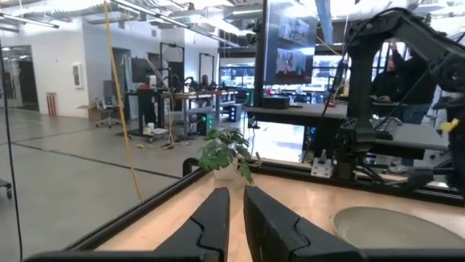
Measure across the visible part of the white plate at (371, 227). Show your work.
Real span ~ 18.1 cm
Opposite edges: (335, 227), (441, 227)
Span in pixels = 441 - 335 = 106 px
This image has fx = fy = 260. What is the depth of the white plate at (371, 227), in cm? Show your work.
Distance = focal length * real span / span in pixels = 260 * 18.1 / 106 = 44.4 cm
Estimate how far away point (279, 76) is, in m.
1.263
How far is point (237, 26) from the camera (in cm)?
505.1
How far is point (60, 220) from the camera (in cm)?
202.5
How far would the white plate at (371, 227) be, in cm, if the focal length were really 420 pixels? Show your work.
Distance = focal length * real span / span in pixels = 420 * 18.1 / 106 = 71.7 cm
